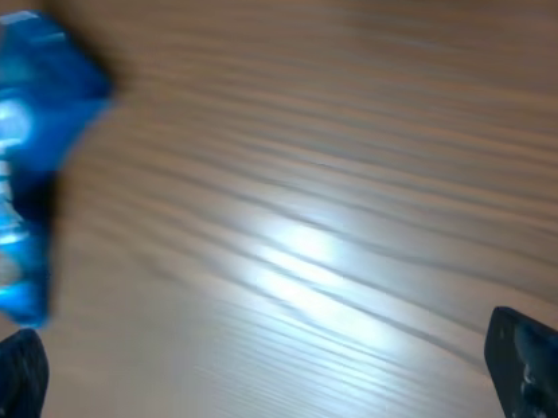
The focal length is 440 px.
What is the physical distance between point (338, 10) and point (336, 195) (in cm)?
7.6

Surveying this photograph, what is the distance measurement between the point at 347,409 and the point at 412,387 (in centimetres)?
3.8

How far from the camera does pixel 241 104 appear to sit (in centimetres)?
19.4

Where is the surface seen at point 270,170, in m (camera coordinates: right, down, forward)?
(-0.004, -0.018, 0.200)

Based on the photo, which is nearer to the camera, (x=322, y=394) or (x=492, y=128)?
(x=492, y=128)

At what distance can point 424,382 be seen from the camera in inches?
8.32

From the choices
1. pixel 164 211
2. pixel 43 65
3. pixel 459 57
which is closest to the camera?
pixel 459 57

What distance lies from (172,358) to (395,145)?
0.181 meters

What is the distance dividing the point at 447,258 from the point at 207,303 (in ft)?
0.408

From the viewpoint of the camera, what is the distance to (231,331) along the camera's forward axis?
0.239 m

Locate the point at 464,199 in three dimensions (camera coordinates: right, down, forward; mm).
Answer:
(73, -4, 177)

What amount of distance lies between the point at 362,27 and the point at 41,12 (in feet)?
0.530

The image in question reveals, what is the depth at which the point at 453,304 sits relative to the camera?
19.4cm

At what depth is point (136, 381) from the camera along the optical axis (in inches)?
11.02

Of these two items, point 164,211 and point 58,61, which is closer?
point 58,61

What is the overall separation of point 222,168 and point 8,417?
142 millimetres

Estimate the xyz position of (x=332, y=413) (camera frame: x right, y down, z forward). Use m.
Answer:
(0.028, 0.108, 0.236)

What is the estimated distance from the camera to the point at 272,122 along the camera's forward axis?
192mm

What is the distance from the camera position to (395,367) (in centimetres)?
21.4

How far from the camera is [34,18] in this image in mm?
189

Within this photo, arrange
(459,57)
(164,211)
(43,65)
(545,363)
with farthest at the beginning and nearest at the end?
(164,211), (43,65), (459,57), (545,363)

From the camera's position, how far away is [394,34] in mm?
165

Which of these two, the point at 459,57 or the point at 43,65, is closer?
the point at 459,57
